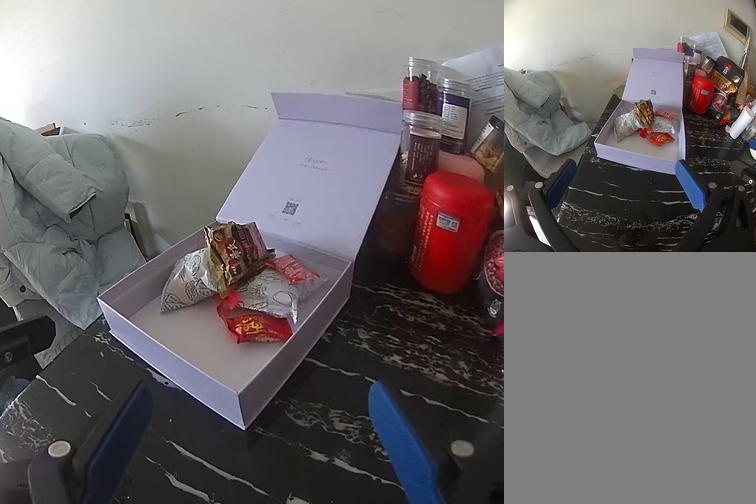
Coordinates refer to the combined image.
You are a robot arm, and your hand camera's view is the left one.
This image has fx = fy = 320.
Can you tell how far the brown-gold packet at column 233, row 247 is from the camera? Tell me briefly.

Approximately 36.8 cm.

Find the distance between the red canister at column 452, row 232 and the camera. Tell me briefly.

Maybe 35.2 cm.

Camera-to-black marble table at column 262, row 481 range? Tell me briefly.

Estimated at 22.1 cm.

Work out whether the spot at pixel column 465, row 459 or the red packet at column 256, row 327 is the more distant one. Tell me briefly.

the red packet at column 256, row 327

